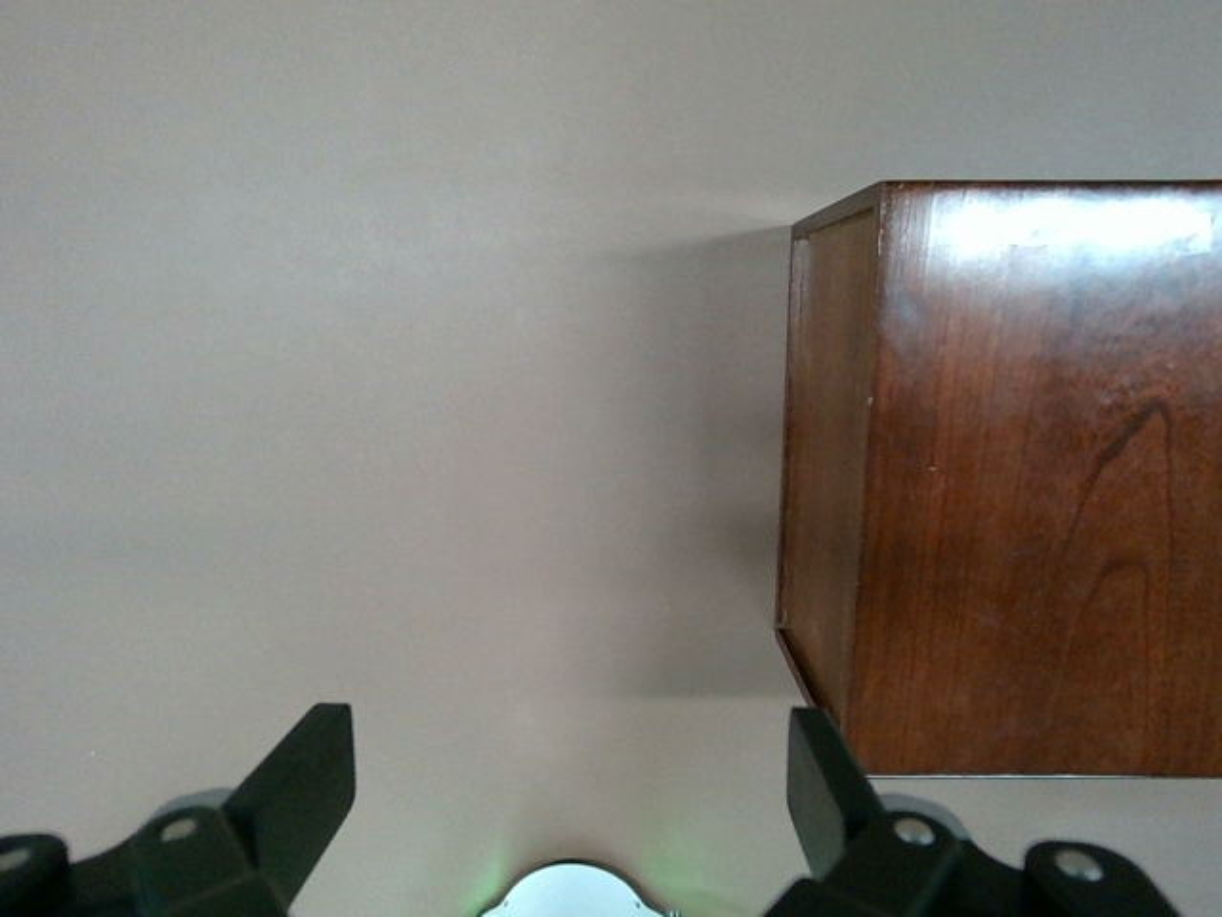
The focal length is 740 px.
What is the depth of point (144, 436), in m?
0.619
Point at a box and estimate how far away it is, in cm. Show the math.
Location: (1011, 459)
Edges: (998, 182), (998, 772)
Size in pixels = 772 - 182 = 590 px
True size ≈ 33.8 cm
Distance = focal length × true size / size in pixels = 740 × 33.8 / 590 = 42.4 cm
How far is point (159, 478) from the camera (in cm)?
62.7
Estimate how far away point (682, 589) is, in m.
0.643
